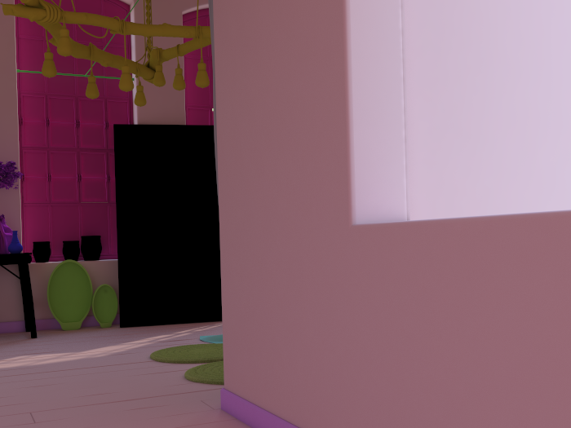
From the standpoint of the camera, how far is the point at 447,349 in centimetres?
201

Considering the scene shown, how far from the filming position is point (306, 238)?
2841mm

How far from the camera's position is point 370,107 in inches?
101

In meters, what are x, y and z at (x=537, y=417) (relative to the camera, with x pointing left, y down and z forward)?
(-0.60, 0.49, 1.68)

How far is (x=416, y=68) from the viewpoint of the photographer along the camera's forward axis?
108 inches

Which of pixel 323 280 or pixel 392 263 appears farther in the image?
pixel 323 280

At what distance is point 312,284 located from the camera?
2.80 metres

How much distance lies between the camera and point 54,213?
8.01 m

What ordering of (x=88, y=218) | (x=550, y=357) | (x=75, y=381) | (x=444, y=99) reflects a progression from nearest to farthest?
(x=550, y=357)
(x=444, y=99)
(x=75, y=381)
(x=88, y=218)

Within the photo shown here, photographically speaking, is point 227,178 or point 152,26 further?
point 152,26

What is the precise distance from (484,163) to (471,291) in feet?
3.52

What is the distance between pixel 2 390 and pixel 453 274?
3.48m

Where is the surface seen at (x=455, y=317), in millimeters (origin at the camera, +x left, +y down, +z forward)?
(-471, 287, 1971)

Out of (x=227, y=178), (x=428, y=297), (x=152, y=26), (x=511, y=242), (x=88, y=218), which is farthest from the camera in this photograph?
(x=88, y=218)

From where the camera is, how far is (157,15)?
8353mm

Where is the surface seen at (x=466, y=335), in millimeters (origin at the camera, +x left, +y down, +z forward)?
(-490, 330, 1929)

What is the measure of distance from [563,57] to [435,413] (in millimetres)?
1760

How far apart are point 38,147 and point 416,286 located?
6637 millimetres

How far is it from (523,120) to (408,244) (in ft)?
3.55

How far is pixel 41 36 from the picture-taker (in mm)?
8049

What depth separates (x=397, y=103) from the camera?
2607 millimetres

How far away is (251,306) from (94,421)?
1.02m

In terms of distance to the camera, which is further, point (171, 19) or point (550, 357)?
point (171, 19)
